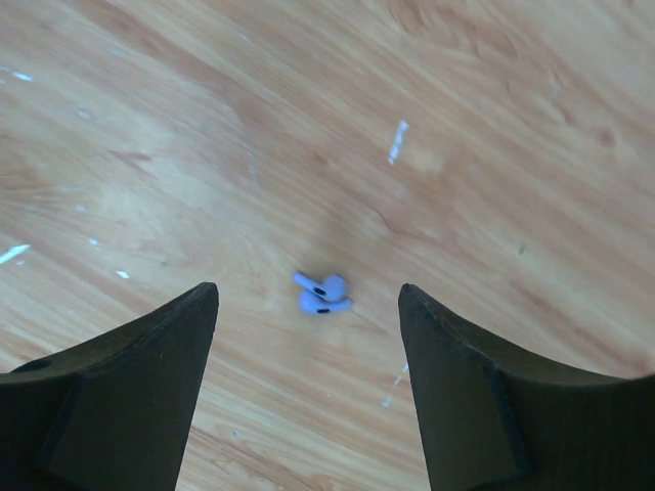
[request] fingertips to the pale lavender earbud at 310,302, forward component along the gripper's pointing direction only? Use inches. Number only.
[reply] 1.9
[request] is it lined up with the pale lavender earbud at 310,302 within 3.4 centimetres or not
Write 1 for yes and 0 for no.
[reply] 0
